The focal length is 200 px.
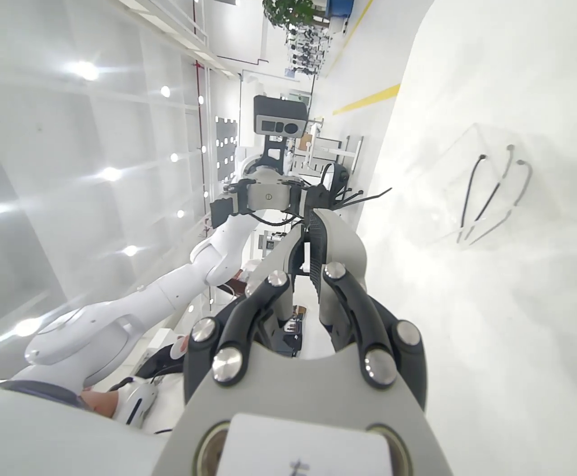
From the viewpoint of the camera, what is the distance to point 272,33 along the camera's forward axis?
202.62 inches

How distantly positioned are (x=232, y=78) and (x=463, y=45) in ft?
22.997

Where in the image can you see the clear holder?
(444, 194)

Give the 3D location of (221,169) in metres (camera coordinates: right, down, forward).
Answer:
(-2.488, -1.567, 5.867)

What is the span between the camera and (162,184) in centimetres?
465.2

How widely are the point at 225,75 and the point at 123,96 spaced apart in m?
2.746

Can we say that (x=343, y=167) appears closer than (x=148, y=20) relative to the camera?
Yes

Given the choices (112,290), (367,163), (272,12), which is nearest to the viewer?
(367,163)

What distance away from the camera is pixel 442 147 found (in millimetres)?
273

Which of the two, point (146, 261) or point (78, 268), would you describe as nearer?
point (78, 268)

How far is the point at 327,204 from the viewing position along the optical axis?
0.786 feet

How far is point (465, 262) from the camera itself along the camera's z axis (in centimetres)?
21.4

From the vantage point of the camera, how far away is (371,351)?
0.060m

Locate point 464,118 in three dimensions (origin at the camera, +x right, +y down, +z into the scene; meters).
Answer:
(0.193, -0.126, 0.244)

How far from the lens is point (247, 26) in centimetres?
511.0

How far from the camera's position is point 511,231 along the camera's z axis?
0.176m

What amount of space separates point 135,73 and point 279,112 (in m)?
5.950

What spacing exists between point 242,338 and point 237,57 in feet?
24.078
